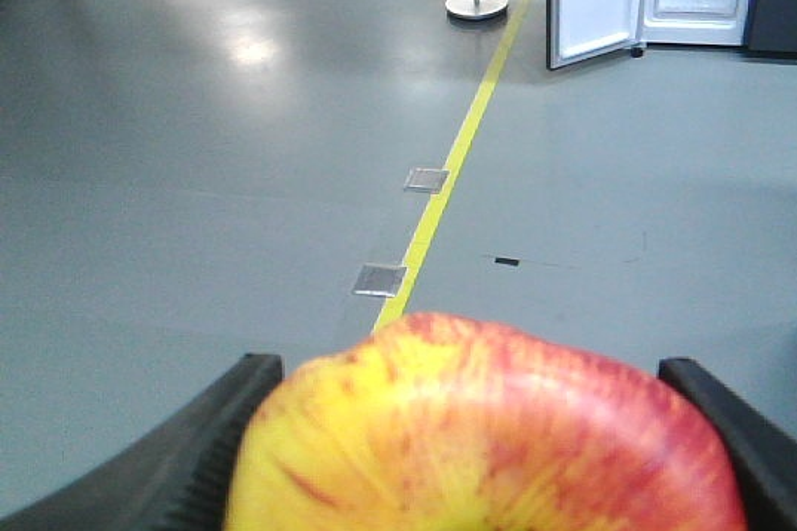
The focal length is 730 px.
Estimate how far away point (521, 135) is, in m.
2.344
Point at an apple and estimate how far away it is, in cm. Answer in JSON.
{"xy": [456, 460], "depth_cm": 8.3}
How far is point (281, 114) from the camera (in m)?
2.561
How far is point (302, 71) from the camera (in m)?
2.813
